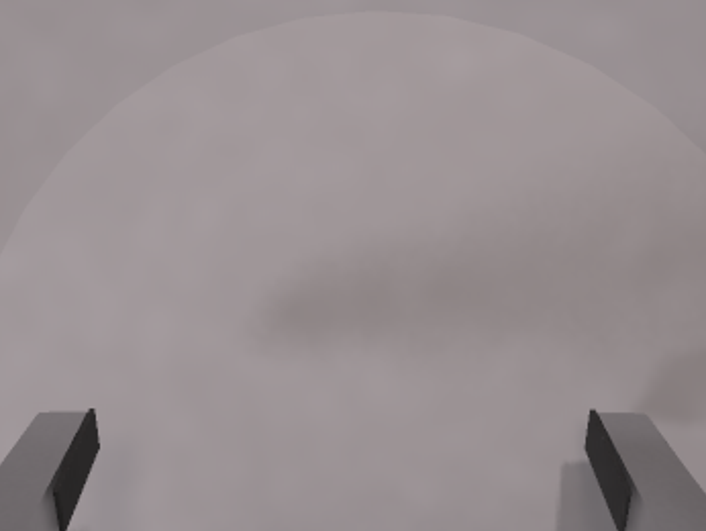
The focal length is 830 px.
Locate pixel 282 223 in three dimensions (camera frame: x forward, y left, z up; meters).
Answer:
(0.139, 0.012, 0.007)

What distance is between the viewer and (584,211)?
0.131 metres

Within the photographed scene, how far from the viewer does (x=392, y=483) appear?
13.5 cm

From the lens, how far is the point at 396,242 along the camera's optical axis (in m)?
0.136

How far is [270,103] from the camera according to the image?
0.140m

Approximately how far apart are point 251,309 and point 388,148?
35mm

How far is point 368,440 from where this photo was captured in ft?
0.445

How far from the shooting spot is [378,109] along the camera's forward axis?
0.137 m

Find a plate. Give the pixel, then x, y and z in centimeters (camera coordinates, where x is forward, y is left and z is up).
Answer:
(366, 192), at (13.7, -0.2, 1.2)

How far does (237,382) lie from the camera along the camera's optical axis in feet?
0.457

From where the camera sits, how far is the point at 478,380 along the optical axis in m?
0.133

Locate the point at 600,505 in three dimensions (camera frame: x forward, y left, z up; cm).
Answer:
(13.0, -3.7, -3.6)
